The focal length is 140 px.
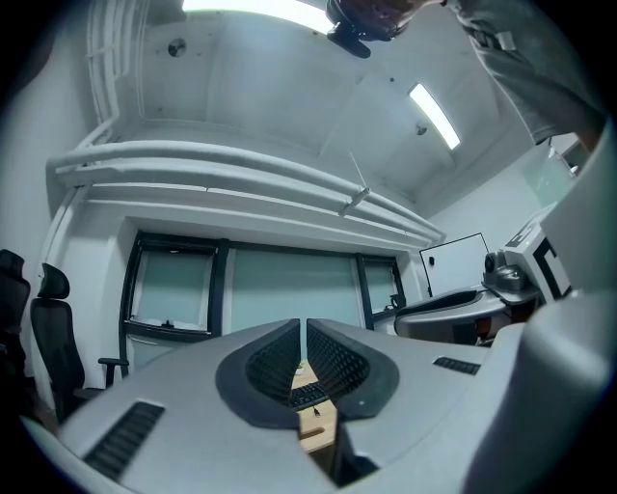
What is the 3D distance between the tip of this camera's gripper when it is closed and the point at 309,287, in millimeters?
1458

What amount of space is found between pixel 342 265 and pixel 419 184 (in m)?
2.81

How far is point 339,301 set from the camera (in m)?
1.59

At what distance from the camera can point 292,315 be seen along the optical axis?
1.32m

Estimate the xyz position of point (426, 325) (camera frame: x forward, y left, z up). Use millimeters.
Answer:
(96, -104, -69)

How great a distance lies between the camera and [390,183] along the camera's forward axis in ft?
8.71

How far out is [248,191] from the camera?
1004 mm

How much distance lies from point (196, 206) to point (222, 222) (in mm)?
281

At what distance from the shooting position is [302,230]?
4.485 feet

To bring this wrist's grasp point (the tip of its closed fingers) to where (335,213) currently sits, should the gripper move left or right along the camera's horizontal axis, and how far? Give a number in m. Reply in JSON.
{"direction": "right", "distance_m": 0.279}

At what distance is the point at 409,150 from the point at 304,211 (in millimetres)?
2308

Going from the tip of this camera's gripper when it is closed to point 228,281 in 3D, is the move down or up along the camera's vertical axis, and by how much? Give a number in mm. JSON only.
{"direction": "down", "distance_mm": 264}

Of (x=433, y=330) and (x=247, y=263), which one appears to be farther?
(x=247, y=263)

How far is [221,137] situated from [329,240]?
1.76m

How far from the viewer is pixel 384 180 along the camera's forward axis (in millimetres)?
2580

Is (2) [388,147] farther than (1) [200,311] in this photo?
Yes

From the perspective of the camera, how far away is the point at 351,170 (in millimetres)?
2268

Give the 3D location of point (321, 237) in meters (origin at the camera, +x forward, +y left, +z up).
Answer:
(1.432, -0.140, 0.085)

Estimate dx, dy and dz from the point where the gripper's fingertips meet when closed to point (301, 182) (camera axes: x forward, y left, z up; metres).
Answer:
(1.007, 0.057, 0.567)

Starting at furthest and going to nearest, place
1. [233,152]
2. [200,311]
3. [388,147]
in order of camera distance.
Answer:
[388,147], [200,311], [233,152]

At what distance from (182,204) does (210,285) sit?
73.1cm

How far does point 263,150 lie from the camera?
5.102 feet

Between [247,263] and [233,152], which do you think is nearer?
[233,152]

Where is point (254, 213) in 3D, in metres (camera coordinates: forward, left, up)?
(1.247, 0.469, 0.293)

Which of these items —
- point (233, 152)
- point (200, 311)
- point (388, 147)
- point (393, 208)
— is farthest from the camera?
point (388, 147)

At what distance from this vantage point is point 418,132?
1.38m

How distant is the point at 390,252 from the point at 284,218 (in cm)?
167.2
